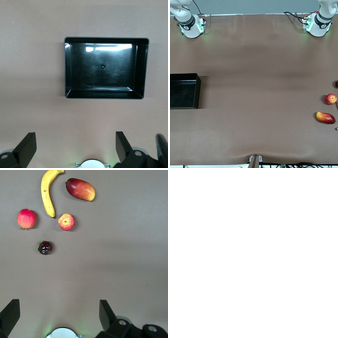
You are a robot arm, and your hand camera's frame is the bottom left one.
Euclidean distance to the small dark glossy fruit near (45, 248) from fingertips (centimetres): 43
